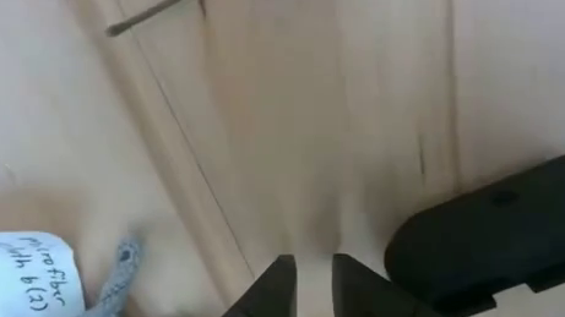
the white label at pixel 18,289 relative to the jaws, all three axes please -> It needs 7.9 centimeters to the left, 0.4 centimeters down and 0.6 centimeters back.
